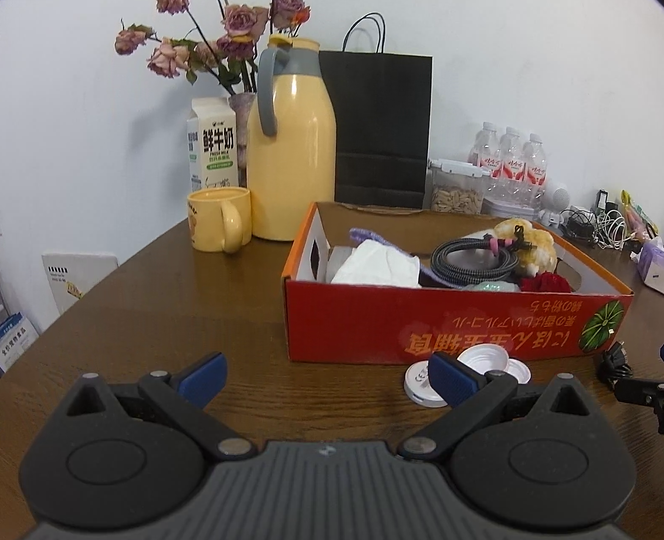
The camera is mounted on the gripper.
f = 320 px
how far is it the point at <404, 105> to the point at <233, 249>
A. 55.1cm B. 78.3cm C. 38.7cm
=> C. 38.7cm
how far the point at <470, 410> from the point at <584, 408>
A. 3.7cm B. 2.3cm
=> A. 3.7cm
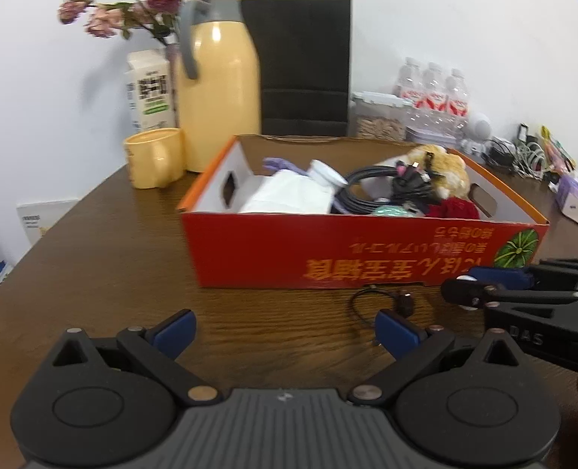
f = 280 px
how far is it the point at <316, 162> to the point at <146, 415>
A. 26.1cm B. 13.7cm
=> A. 26.1cm
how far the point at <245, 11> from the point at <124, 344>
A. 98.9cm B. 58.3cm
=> B. 58.3cm
